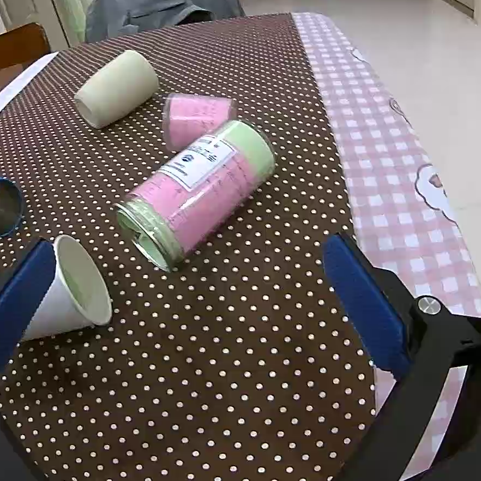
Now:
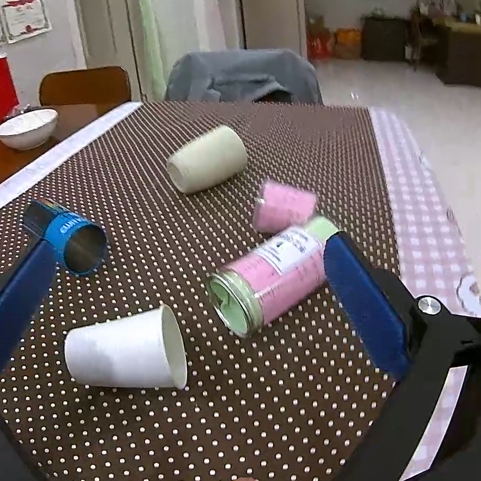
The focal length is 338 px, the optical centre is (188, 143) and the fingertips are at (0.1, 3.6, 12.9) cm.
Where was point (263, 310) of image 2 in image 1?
[177, 236]
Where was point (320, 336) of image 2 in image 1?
[258, 257]
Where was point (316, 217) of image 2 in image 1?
[231, 122]
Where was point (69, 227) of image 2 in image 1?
out of view
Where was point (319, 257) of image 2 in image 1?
[236, 166]
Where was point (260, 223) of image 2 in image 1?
[173, 141]
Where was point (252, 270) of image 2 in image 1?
[154, 191]
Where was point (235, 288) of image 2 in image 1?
[139, 216]
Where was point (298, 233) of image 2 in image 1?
[207, 142]
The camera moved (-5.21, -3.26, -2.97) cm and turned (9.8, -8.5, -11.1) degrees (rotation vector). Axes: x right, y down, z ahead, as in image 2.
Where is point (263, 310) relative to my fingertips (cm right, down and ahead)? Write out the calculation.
In image 1: (177, 236)
Lens distortion: too large to triangulate
Depth by eye ≈ 24.7 cm
Right of the camera ≈ 6.1 cm
Down from the camera ≈ 13.7 cm
From the fingertips = (right, down, depth) - fingertips = (6.1, 13.7, 24.7) - (0.1, 3.6, 12.9) = (6.0, 10.1, 11.8) cm
Between the fingers? no
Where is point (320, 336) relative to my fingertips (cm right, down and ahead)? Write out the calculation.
In image 1: (258, 257)
Lens distortion: too large to triangulate
Depth by eye ≈ 25.2 cm
Right of the camera ≈ 12.0 cm
Down from the camera ≈ 17.5 cm
From the fingertips = (right, down, depth) - fingertips = (12.0, 17.5, 25.2) - (0.1, 3.6, 12.9) = (11.9, 13.9, 12.3) cm
Between the fingers? no
